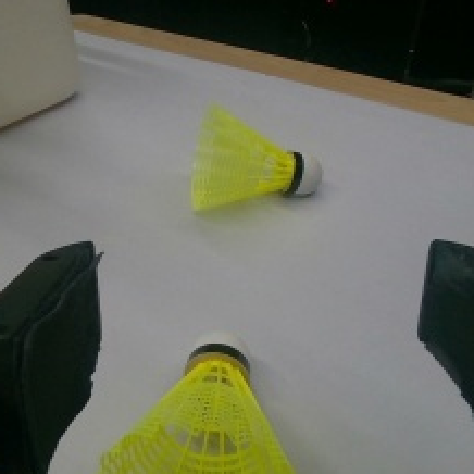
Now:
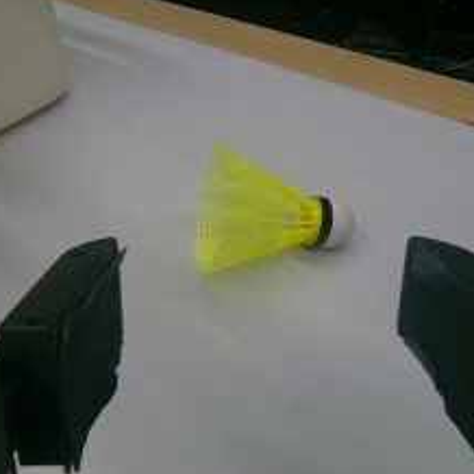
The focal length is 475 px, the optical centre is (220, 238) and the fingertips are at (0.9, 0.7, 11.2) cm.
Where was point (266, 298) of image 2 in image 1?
[249, 231]
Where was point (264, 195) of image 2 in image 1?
[248, 149]
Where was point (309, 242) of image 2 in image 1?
[285, 188]
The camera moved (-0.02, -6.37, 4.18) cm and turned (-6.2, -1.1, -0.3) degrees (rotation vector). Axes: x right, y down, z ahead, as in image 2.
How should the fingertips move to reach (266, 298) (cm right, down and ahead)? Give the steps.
In image 1: (249, 231)
Lens distortion: small
With the camera's turn undone = (249, 231) rotated by (6.2, 1.1, 0.3) degrees = (259, 179)
Shift in y = 179 - 298 = -119 px
Pixels from centre = 179 - 238 = -59 px
Depth = (focal length * move down - pixels from centre * move ahead) / shift = (475 * (-6.37) - (-59) * 4.18) / (-119) = (-3025.75 - (-246.62)) / (-119) = -2779.13 / (-119) = 23.4 cm
Right of the camera = (x - centre x) * depth / focal length = (266 - 220) * 23.4 / 475 = 2.3 cm
Down from the camera = (y - centre y) * depth / focal length = (298 - 238) * 23.4 / 475 = 3.0 cm
Offset = (right, down, depth) - fingertips = (2.3, 3.0, 23.4) - (0.9, 0.7, 11.2) = (1.4, 2.3, 12.2) cm
Between the fingers? no
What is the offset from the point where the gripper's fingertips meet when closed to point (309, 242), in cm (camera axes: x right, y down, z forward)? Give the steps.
In image 1: (285, 188)
Lens distortion: small
With the camera's turn undone = (285, 188) rotated by (6.2, 1.1, 0.3) degrees = (296, 135)
Shift in y = 135 - 242 = -107 px
Pixels from centre = 135 - 238 = -103 px
Depth = (focal length * move down - pixels from centre * move ahead) / shift = (475 * (-6.37) - (-103) * 4.18) / (-107) = (-3025.75 - (-430.54)) / (-107) = -2595.21 / (-107) = 24.3 cm
Right of the camera = (x - centre x) * depth / focal length = (309 - 220) * 24.3 / 475 = 4.6 cm
Down from the camera = (y - centre y) * depth / focal length = (242 - 238) * 24.3 / 475 = 0.2 cm
Offset = (right, down, depth) - fingertips = (4.6, 0.2, 24.3) - (0.9, 0.7, 11.2) = (3.7, -0.5, 13.1) cm
Between the fingers? no
